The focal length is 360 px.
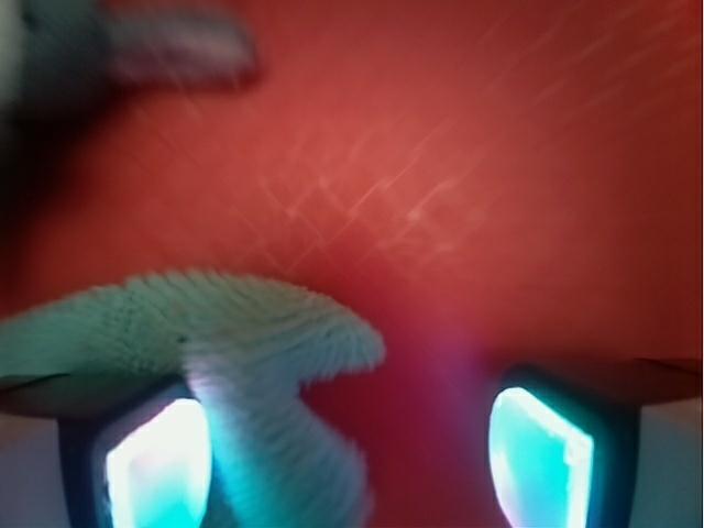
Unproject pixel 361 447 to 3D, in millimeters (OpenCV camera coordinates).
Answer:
(6, 39, 78)

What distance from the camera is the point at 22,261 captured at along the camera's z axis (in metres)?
0.08

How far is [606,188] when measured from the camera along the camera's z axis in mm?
79

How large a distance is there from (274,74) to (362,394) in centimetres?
7.3

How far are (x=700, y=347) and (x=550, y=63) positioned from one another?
7.6 centimetres

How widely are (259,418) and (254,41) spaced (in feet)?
0.27

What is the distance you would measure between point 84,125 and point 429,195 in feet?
0.27

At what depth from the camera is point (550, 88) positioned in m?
0.08

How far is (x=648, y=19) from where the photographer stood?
0.08 meters

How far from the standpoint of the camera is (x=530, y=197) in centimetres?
8.0

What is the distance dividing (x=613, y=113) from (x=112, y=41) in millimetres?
113

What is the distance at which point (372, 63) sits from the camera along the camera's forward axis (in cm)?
7.9

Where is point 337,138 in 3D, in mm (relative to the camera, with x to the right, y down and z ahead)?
(1, -29, 81)

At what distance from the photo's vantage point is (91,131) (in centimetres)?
8.0

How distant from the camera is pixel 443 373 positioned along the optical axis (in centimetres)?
7.8

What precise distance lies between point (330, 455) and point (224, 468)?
0.077 feet

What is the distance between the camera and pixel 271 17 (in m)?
0.08

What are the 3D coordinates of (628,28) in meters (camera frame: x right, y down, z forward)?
(0.071, -0.058, 0.076)
